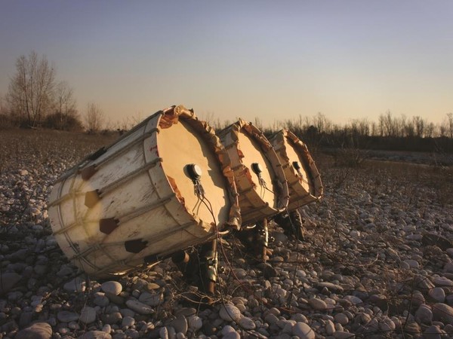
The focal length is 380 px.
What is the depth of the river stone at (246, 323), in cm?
282.0
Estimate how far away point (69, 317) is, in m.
2.658
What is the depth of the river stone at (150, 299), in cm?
301.0
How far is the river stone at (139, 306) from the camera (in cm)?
287.9
